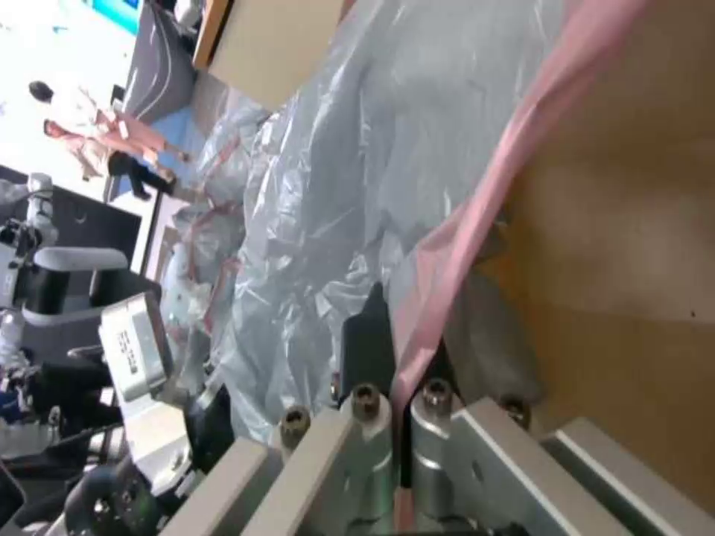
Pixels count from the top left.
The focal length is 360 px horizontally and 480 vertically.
Point [128, 323] is less than 140 millimeters from camera, true?
No.
Find the distance between point [211, 432] and the camera. I need it in mm. A rough figure will do. Digits only.
190
Which is further into the scene, point [225, 202] or point [136, 346]?
point [225, 202]
Is point [11, 256] out past 3100 millimeters from the camera?
No.
